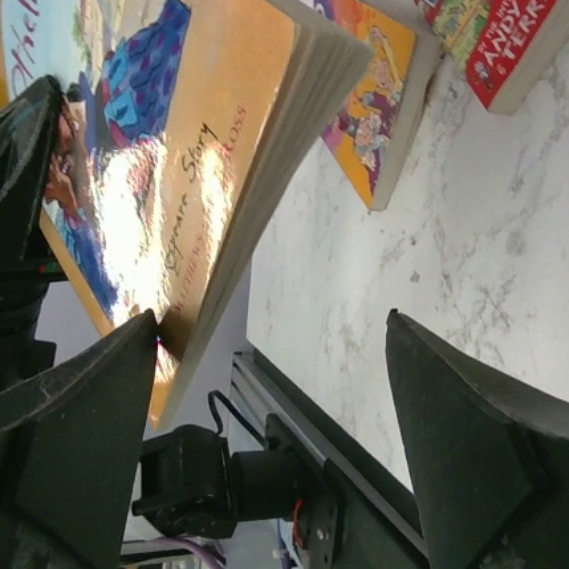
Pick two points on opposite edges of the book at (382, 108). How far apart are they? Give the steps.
Physical size ≈ 14.0 cm
Edges: (375, 4), (389, 200)
Size in pixels = √((389 − 375)² + (200 − 4)²) = 196 px
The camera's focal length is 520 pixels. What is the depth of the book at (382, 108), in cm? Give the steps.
Distance from the camera = focal length × physical size / size in pixels = 520 × 14.0 / 196 = 37.1 cm
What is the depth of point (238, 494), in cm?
46.1
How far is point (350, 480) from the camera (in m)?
0.411
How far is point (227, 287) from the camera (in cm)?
13.1
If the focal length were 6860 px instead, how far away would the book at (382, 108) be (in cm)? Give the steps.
Distance from the camera = focal length × physical size / size in pixels = 6860 × 14.0 / 196 = 490.0 cm
